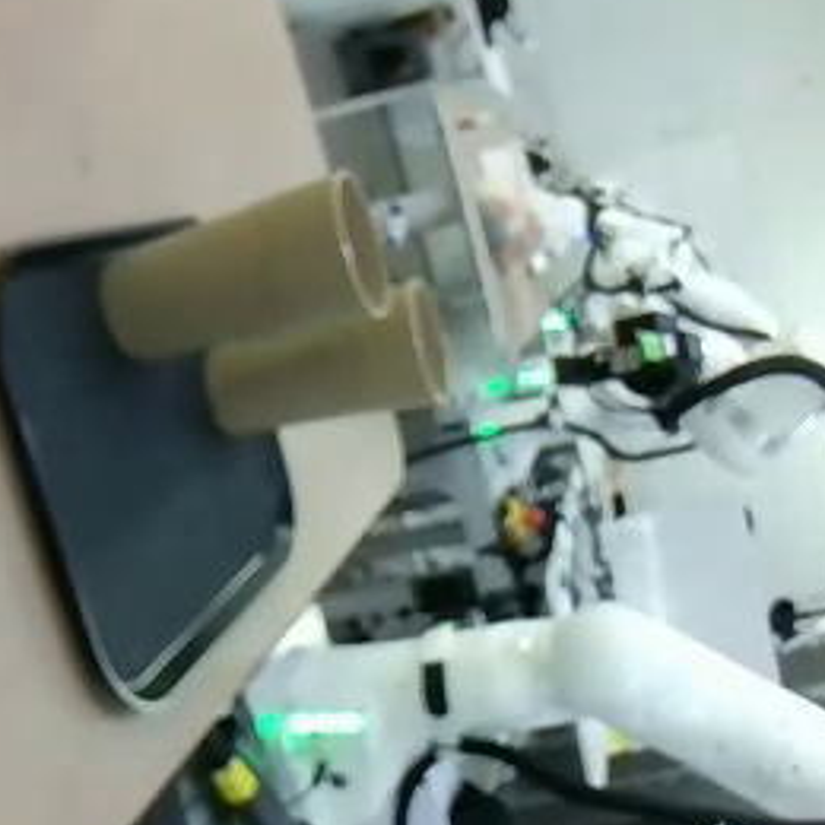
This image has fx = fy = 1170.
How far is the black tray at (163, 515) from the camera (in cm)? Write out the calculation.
Physical span: about 26.0 cm
Opposite edges: (74, 238), (209, 645)
Span in the image = sqrt((209 - 74)^2 + (645 - 238)^2) = 429 px
Distance = focal length * physical span / span in the image = 1170 * 26.0 / 429 = 70.9 cm
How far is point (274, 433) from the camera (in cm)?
90.3
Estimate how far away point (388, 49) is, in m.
5.082
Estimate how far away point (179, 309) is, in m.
0.666
